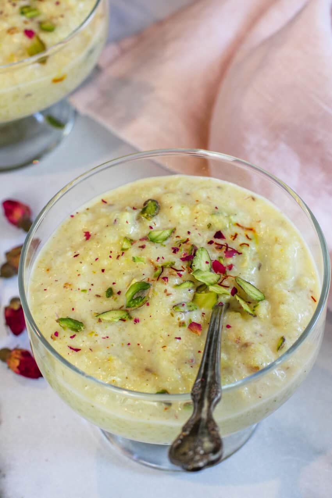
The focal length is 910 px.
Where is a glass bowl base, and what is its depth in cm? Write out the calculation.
Pixel: (161, 450)
Edge pixels: (109, 441), (249, 437)
Apparent size = √((249 − 109)² + (441 − 437)²) = 140 px
True size ≈ 5.8 cm
Distance from the camera = focal length × true size / apparent size = 910 × 5.8 / 140 = 37.7 cm
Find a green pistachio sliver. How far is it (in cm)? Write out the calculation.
Pixel: (113, 315)
Edge pixels: (96, 316), (129, 315)
Apparent size = √((129 − 96)² + (316 − 315)²) = 33 px
True size ≈ 1.2 cm
Distance from the camera = focal length × true size / apparent size = 910 × 1.2 / 33 = 33.1 cm
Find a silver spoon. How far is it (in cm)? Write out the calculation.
Pixel: (204, 400)
Edge pixels: (192, 470), (220, 306)
Apparent size = √((220 − 192)² + (470 − 306)²) = 166 px
True size ≈ 5.2 cm
Distance from the camera = focal length × true size / apparent size = 910 × 5.2 / 166 = 28.5 cm
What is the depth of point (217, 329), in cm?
32.2
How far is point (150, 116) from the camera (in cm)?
48.7
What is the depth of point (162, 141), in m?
0.478
